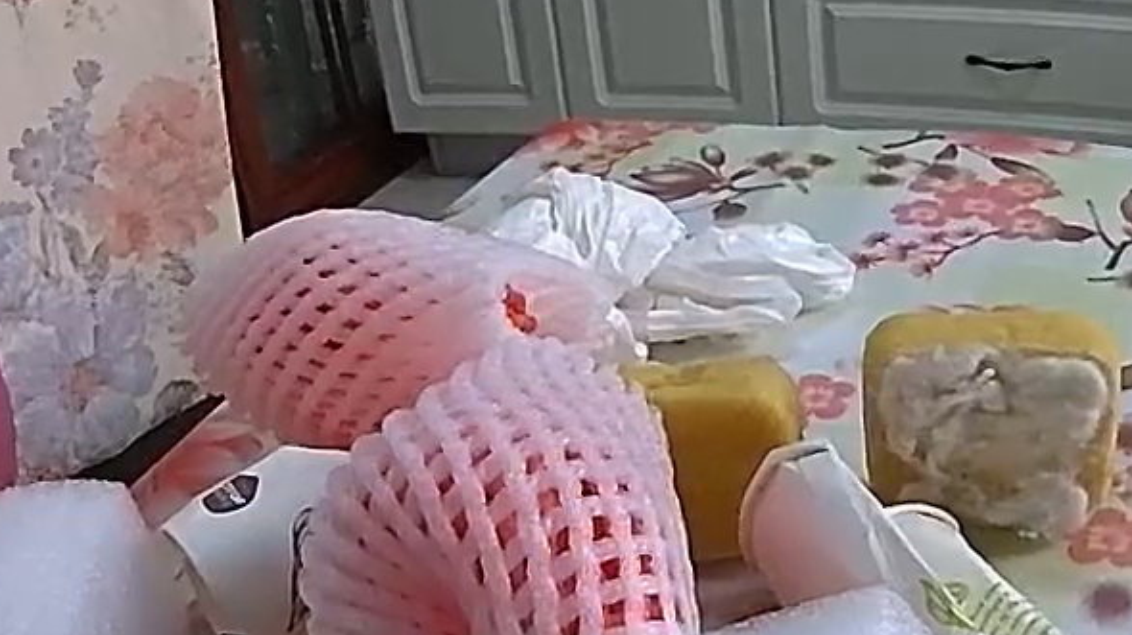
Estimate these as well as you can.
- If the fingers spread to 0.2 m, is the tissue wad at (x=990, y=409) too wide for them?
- no
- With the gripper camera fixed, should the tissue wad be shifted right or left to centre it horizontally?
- left
